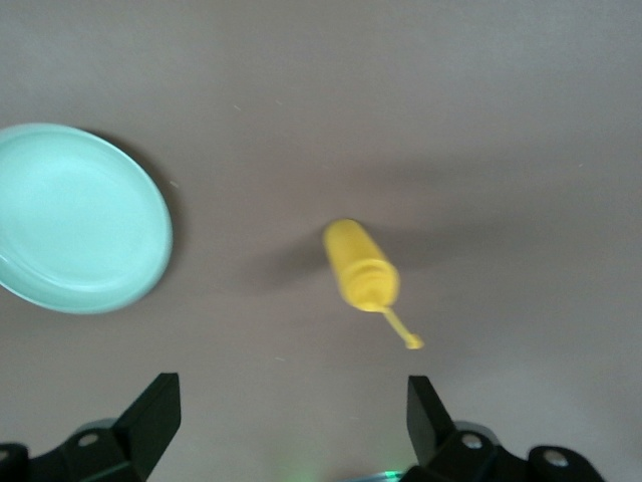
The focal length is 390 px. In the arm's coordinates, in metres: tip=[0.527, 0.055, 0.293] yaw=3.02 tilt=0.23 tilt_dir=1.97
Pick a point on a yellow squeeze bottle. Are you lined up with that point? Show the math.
Yellow squeeze bottle: pixel (361, 266)
Going straight down, the gripper lands at: (281, 215)
Gap right in the picture ≈ 0.064 m
Gap up in the picture ≈ -0.015 m
Picture right, in the arm's axes = (cos(yaw), sin(yaw)) = (cos(3.02), sin(3.02)) = (-0.993, 0.121)
Picture up, in the arm's axes = (-sin(yaw), cos(yaw)) = (-0.121, -0.993)
Move = gap right * picture right + gap up * picture up = 0.064 * (-0.993, 0.121) + (-0.015) * (-0.121, -0.993) = (-0.062, 0.023) m
New position = tip + move = (0.527, 0.055) + (-0.062, 0.023) = (0.465, 0.078) m
Distance to move = sqrt((-0.062)^2 + 0.023^2) = 0.066 m
Lined up (within 0.02 m)? 0.066 >= 0.02, so no
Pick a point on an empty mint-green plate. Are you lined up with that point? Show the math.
Empty mint-green plate: pixel (76, 217)
Going straight down, the gripper lands at: (281, 215)
Gap right in the picture ≈ -0.219 m
Gap up in the picture ≈ 0.008 m
Picture right, in the arm's axes = (cos(yaw), sin(yaw)) = (cos(3.02), sin(3.02)) = (-0.993, 0.121)
Picture up, in the arm's axes = (-sin(yaw), cos(yaw)) = (-0.121, -0.993)
Move = gap right * picture right + gap up * picture up = -0.219 * (-0.993, 0.121) + 0.008 * (-0.121, -0.993) = (0.216, -0.034) m
New position = tip + move = (0.527, 0.055) + (0.216, -0.034) = (0.743, 0.021) m
Distance to move = sqrt(0.216^2 + (-0.034)^2) = 0.219 m
Lined up (within 0.02 m)? 0.219 >= 0.02, so no
